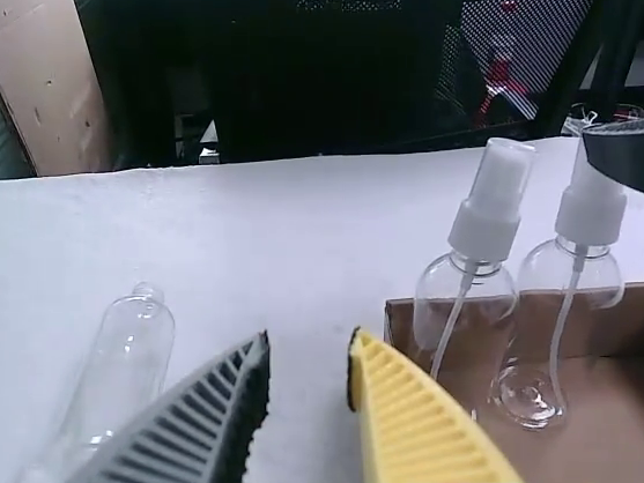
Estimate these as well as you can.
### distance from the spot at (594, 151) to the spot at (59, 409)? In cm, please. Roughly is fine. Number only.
28

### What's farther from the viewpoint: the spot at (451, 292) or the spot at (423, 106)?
spot at (423, 106)

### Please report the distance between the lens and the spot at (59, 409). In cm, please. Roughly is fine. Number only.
28

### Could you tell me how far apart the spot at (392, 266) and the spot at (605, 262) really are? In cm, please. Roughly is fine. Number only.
16

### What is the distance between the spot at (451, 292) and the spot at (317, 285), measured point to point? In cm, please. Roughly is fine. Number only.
15

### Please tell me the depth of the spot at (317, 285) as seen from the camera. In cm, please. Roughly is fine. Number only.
35

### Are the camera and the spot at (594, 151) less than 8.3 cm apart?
Nope

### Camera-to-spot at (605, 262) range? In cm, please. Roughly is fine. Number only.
22

